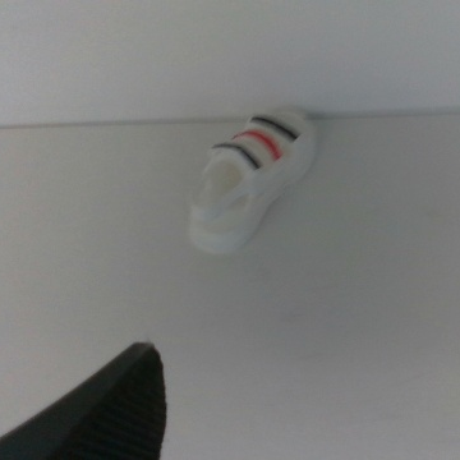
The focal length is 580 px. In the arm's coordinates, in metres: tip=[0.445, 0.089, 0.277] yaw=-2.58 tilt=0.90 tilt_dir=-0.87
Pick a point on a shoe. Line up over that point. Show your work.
Shoe: at (252, 179)
Where the gripper would land: below the image
Offset right in the image ~ -0.075 m
Offset up in the image ~ 0.200 m
Image right, in the arm's axes = (cos(yaw), sin(yaw)) = (cos(-2.58), sin(-2.58)) = (-0.846, -0.533)
Image up, in the arm's axes = (-sin(yaw), cos(yaw)) = (0.533, -0.846)
Move = offset right * image right + offset up * image up = -0.075 * (-0.846, -0.533) + 0.200 * (0.533, -0.846) = (0.170, -0.129) m
Target = tip + move = (0.445, 0.089) + (0.170, -0.129) = (0.615, -0.040) m
Distance to move = sqrt(0.170**2 + (-0.129)**2) = 0.213 m
Lined up already (within 0.02 m)? 0.213 >= 0.02, so no
